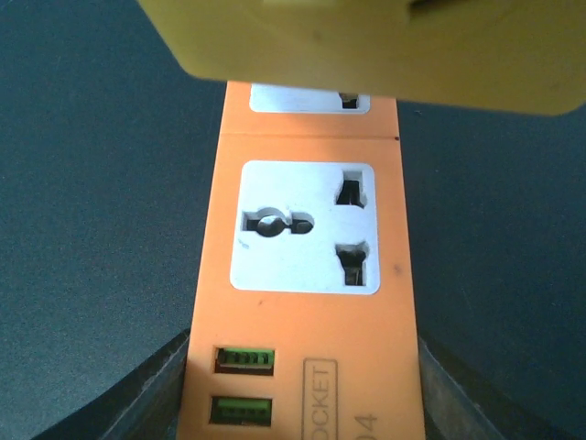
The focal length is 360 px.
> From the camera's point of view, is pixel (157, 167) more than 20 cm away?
No
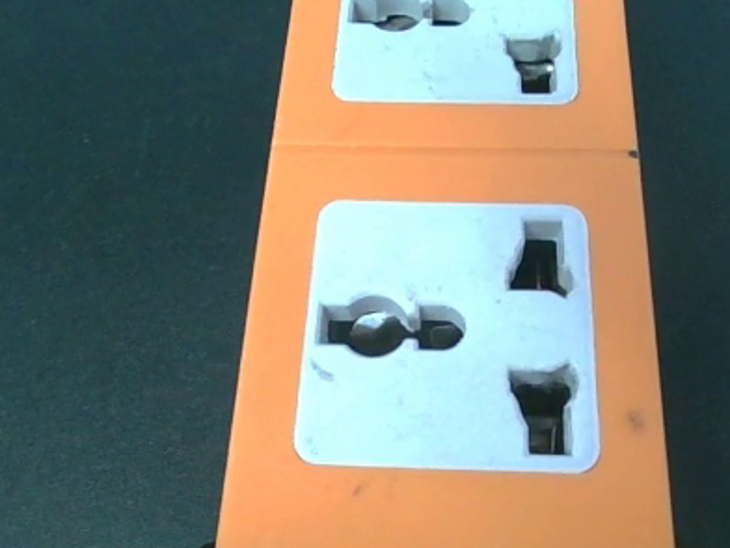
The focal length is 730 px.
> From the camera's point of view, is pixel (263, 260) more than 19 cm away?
No
